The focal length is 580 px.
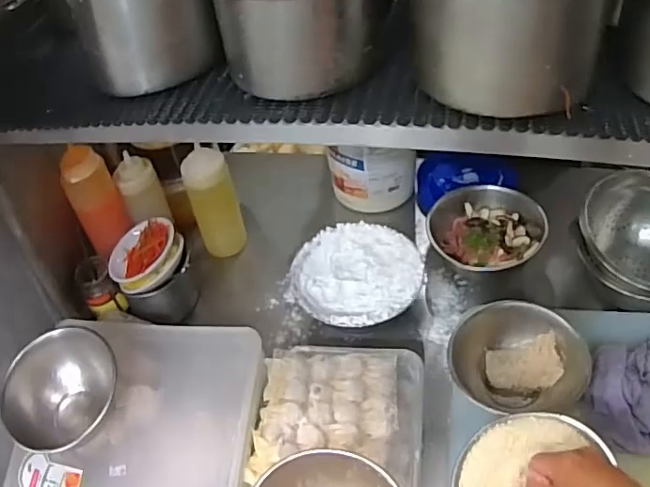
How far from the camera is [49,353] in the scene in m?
0.60

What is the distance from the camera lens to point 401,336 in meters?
0.76

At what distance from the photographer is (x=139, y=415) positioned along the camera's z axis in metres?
0.62

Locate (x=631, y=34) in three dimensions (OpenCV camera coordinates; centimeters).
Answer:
(21.1, -15.3, 35.2)

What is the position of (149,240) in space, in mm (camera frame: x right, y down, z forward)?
(-250, -4, 791)

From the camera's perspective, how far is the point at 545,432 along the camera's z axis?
0.49m

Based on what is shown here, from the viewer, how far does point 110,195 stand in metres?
0.81

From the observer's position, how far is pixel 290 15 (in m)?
0.37

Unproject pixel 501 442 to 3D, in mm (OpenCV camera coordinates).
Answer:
(155, 184, 491)

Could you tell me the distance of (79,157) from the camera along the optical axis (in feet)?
2.50

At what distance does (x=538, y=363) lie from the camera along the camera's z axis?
62.4cm

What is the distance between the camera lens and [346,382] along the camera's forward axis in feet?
2.10

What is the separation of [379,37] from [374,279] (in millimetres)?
403

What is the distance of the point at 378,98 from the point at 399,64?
4.6 centimetres
